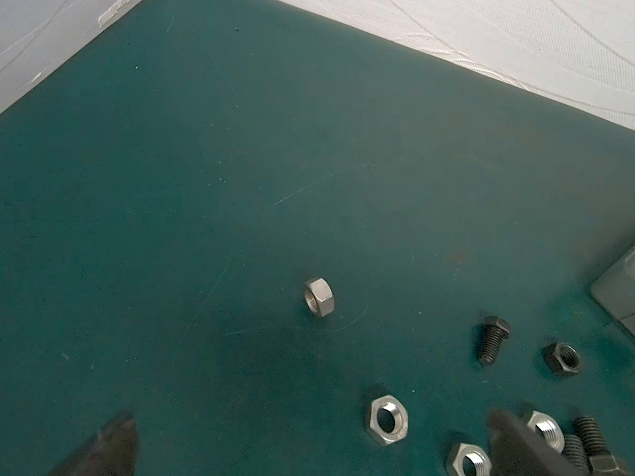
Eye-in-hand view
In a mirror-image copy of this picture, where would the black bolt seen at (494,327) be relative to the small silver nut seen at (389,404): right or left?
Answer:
left
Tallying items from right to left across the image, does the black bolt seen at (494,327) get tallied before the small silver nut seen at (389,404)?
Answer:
yes
